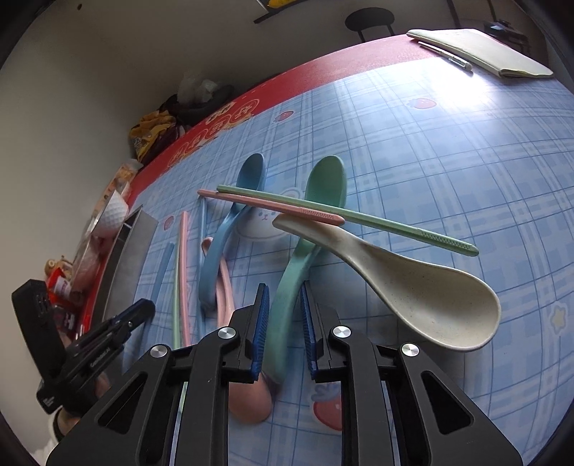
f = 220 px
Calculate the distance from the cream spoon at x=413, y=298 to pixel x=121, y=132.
1.299 meters
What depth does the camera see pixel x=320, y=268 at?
0.134 meters
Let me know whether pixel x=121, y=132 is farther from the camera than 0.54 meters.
yes
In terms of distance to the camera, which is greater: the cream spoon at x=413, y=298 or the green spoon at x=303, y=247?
the green spoon
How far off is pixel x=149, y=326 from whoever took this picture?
0.203 meters
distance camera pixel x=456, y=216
0.100 meters
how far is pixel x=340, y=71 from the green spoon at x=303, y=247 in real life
0.323 meters
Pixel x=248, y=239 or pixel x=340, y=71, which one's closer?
pixel x=248, y=239
